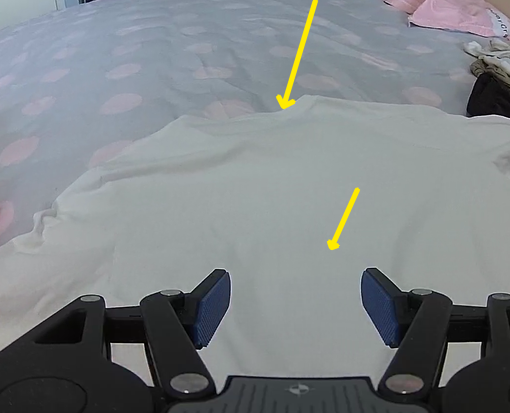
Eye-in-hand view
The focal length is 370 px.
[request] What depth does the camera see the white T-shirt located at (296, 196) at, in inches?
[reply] 15
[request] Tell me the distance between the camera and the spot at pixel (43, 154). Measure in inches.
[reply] 18
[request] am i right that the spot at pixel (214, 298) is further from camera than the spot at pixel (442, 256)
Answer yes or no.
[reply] No.
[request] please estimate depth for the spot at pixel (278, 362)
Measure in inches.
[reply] 10
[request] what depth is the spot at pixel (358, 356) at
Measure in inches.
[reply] 10
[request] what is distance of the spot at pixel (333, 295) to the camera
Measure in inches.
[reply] 12
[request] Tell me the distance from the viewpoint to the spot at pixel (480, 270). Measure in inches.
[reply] 12
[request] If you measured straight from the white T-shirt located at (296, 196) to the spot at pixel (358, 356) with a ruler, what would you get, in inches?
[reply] 7
